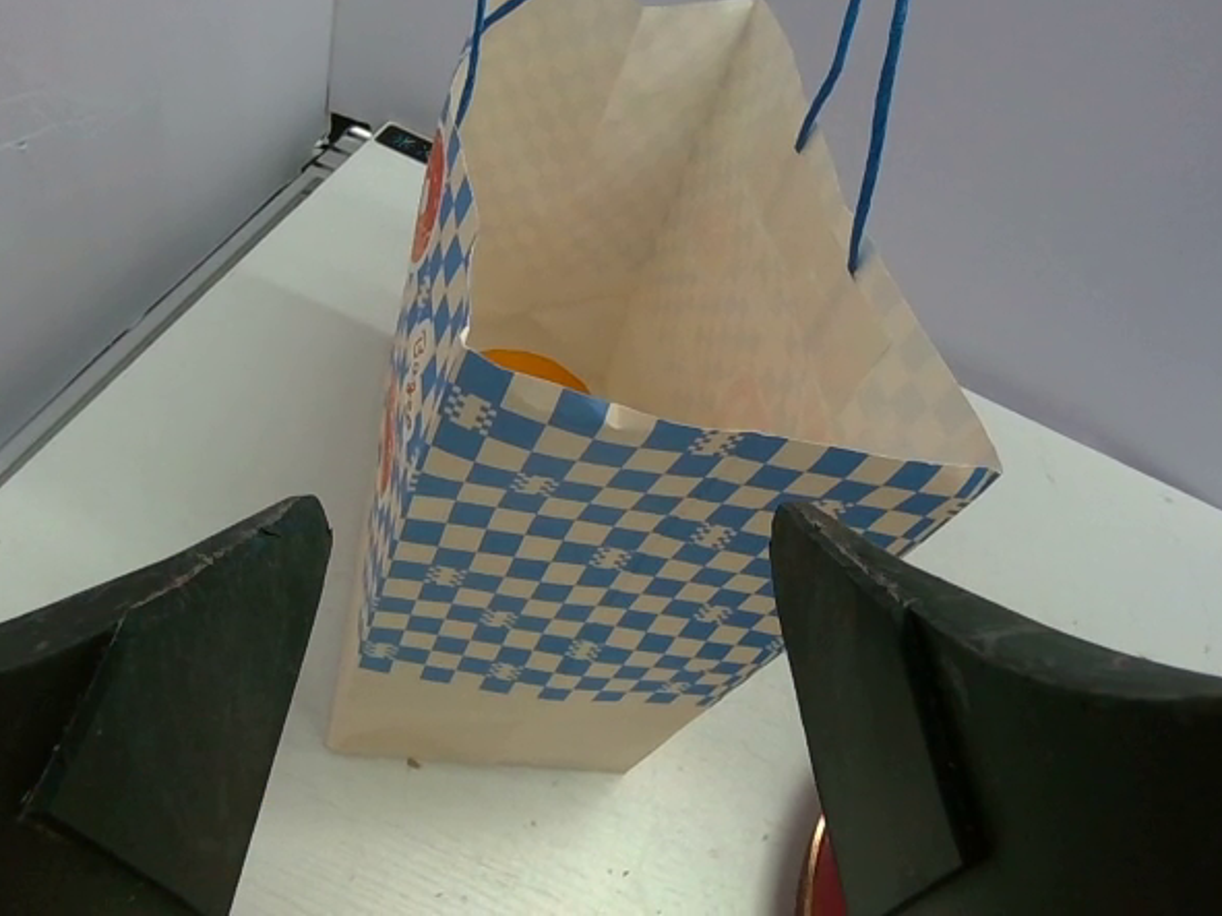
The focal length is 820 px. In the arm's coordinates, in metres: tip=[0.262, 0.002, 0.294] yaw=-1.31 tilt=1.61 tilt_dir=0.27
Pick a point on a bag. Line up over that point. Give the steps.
Bag: pixel (627, 224)
Spot straight below the gripper: (351, 877)
Gap right in the picture ≈ 0.078 m
Gap up in the picture ≈ 0.304 m
Picture right, in the arm's axes = (cos(yaw), sin(yaw)) = (cos(-1.31), sin(-1.31)) = (0.258, -0.966)
Picture up, in the arm's axes = (-sin(yaw), cos(yaw)) = (0.966, 0.258)
Move = gap right × picture right + gap up × picture up = 0.078 × (0.258, -0.966) + 0.304 × (0.966, 0.258) = (0.314, 0.003) m
Target = tip + move = (0.262, 0.002) + (0.314, 0.003) = (0.576, 0.005) m
Length of the move = √(0.314² + 0.003²) = 0.314 m
Lined up already (within 0.02 m)? 0.314 ≥ 0.02, so no
